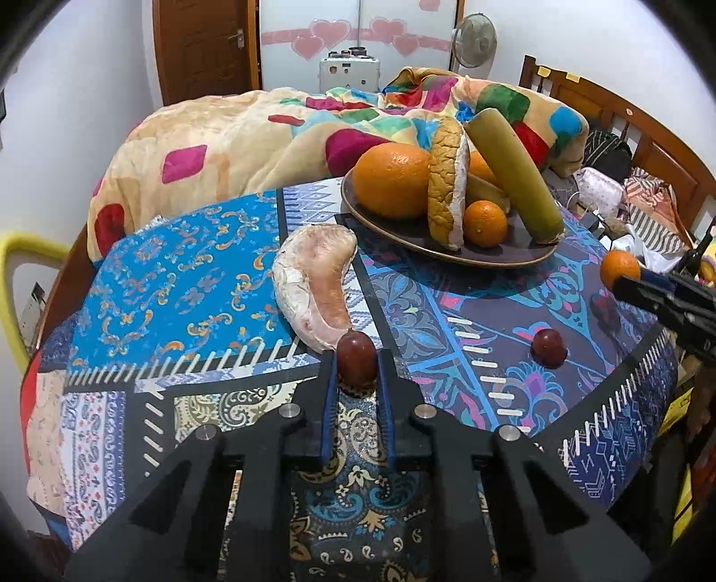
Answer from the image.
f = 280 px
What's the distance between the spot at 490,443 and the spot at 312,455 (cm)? 5.0 cm
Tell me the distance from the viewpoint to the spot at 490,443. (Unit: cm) 6.3 cm
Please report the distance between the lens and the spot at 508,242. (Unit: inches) 7.6 in
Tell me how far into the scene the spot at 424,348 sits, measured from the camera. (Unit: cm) 14.1 cm
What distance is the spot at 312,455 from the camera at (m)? 0.063 m
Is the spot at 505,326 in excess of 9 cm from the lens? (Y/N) Y
